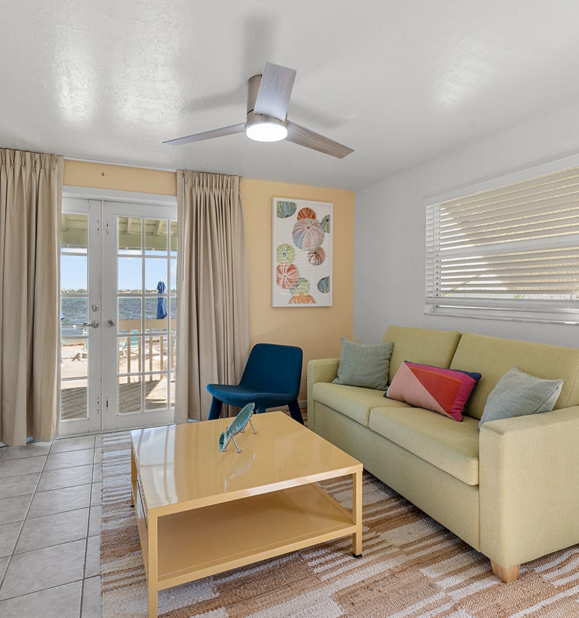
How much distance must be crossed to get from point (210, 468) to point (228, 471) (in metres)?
0.09

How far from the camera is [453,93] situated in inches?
91.9

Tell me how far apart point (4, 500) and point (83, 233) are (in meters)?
2.16

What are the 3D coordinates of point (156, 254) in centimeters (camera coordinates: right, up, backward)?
(-126, 51, -385)

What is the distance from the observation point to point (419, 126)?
2.78 meters

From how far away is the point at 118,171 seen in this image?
3635 mm

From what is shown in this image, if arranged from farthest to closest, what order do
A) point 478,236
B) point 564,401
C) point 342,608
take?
point 478,236
point 564,401
point 342,608

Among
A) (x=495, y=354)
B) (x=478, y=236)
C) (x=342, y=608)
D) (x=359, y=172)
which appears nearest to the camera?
(x=342, y=608)

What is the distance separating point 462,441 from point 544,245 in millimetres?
1471

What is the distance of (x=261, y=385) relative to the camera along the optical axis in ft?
12.0

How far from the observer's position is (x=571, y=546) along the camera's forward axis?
1.98 metres

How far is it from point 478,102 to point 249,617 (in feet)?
9.40

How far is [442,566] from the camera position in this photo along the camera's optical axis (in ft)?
6.01

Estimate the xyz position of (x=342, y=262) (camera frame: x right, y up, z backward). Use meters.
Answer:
(0.59, 0.52, -4.58)

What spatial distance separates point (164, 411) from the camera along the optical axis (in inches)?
154

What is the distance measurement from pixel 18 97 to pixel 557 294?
11.5 ft

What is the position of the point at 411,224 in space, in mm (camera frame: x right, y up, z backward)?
(1127, 777, -3762)

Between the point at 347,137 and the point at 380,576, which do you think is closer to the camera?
the point at 380,576

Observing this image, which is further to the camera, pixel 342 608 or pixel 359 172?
pixel 359 172

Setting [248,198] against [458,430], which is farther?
[248,198]

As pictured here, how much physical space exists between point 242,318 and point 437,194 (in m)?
2.09

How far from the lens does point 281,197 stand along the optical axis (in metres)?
4.22

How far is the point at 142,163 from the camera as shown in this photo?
362cm
